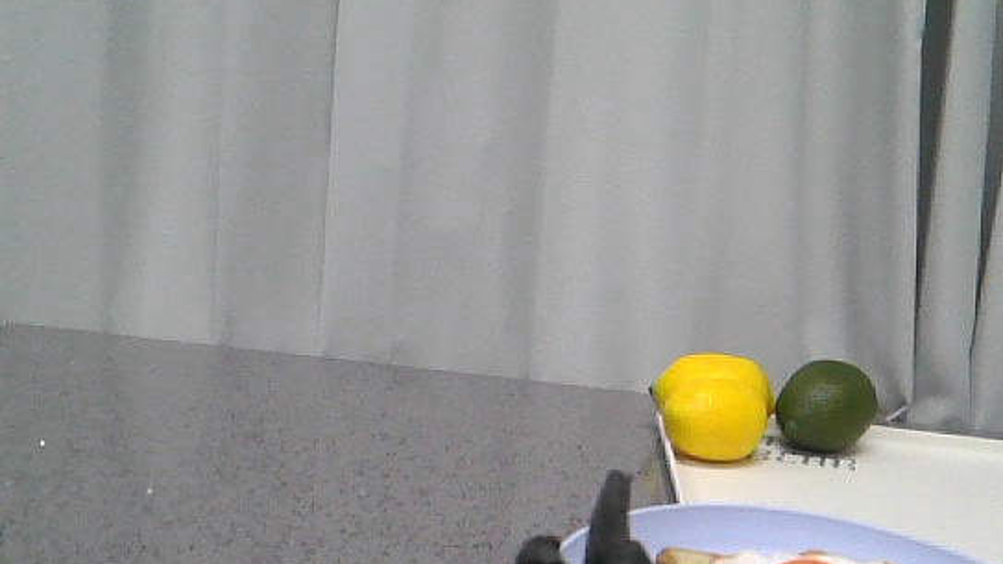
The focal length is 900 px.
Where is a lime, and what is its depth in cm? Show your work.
Position in the image: (826, 402)
Edge pixels: (826, 359), (826, 452)
Apparent size = 452 − 359 = 93 px
Physical size ≈ 6.8 cm
Distance = focal length × physical size / apparent size = 900 × 6.8 / 93 = 65.8 cm
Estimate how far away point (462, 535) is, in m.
0.455
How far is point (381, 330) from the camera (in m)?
0.787
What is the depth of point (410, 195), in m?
0.755
